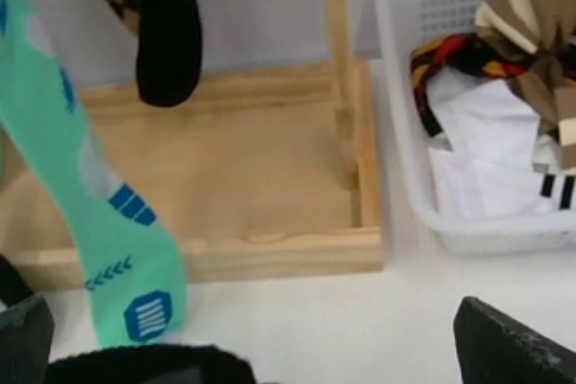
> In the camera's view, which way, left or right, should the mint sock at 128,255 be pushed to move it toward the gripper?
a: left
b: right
b
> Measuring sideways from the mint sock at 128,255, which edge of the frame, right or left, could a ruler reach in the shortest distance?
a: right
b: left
b
